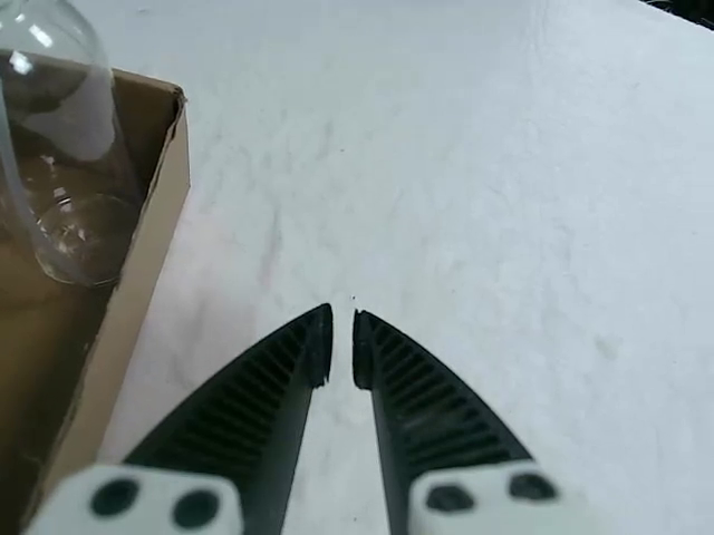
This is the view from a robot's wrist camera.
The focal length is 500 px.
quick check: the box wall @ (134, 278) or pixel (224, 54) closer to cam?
the box wall @ (134, 278)
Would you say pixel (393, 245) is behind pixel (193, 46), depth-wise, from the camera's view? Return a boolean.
false
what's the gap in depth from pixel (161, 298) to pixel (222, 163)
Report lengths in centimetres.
3.9 centimeters
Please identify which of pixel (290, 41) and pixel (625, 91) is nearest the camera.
pixel (290, 41)
